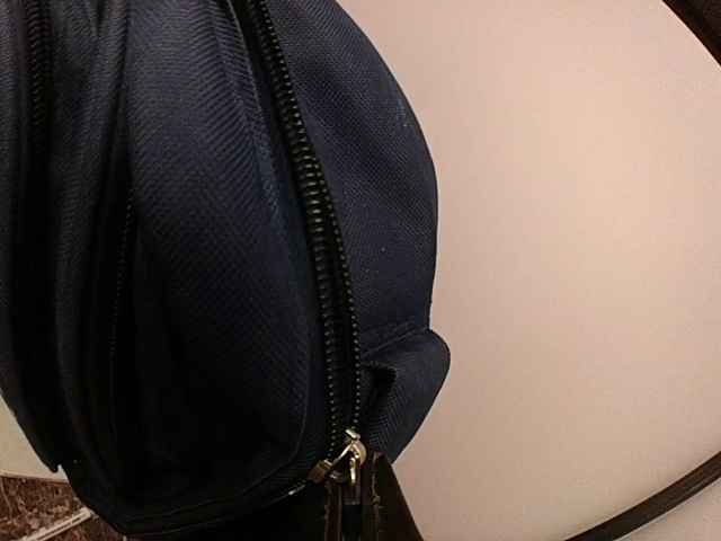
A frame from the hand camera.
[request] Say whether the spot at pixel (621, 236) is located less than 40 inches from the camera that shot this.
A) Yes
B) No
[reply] A)
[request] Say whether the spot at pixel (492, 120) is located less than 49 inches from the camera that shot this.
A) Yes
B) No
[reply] A)
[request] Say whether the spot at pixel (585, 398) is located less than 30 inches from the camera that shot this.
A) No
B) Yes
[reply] B)
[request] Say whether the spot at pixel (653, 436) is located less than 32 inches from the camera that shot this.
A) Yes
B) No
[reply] A)
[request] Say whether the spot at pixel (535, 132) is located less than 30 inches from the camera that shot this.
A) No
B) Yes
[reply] B)
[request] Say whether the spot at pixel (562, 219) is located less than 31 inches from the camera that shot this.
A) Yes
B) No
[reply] A)
